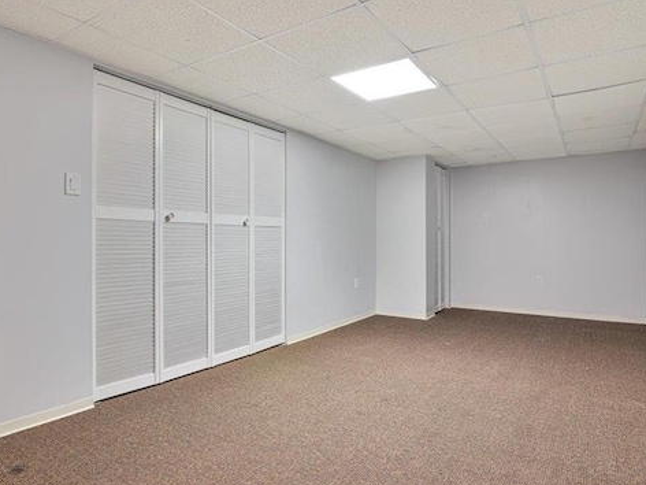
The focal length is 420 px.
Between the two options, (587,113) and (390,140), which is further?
(390,140)

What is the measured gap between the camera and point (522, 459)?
2121 millimetres

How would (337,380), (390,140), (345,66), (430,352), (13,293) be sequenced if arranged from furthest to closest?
(390,140) → (430,352) → (337,380) → (345,66) → (13,293)

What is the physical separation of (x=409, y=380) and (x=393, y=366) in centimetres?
37

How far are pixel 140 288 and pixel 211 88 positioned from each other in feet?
5.22

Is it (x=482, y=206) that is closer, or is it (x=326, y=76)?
(x=326, y=76)

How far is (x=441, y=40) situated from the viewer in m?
2.40

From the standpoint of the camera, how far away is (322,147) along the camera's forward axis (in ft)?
16.2

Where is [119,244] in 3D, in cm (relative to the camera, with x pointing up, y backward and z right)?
(-1, -292, -141)

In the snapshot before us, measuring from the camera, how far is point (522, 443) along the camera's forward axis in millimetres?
2292

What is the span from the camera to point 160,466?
2.06 m

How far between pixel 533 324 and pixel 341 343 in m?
2.69

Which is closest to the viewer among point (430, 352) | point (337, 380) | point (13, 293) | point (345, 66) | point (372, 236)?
point (13, 293)

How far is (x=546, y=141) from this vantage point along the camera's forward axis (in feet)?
16.1

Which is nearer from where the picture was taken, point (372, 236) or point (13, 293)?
point (13, 293)

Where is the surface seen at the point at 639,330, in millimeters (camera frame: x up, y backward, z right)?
(-1048, -5056, 3777)

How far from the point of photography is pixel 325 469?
80.2 inches

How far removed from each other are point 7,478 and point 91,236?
136 centimetres

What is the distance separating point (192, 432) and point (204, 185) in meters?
1.92

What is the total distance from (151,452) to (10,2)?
2367 millimetres

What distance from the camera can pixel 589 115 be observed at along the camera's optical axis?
3.86 meters

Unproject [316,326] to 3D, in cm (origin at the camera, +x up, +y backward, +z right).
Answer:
(-97, -489, -7)

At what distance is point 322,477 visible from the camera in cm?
197
